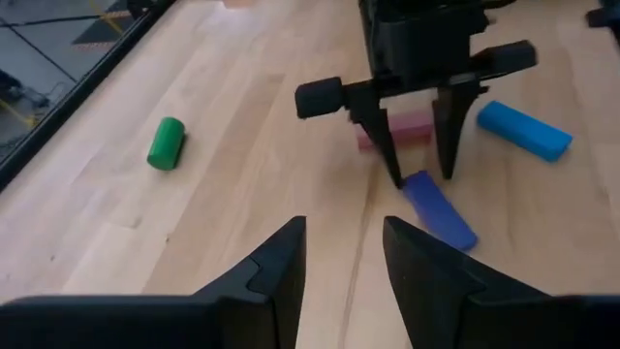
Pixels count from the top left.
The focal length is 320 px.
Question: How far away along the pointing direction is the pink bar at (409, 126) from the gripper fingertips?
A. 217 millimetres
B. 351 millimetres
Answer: A

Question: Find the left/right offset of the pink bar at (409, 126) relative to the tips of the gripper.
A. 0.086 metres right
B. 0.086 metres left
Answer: A

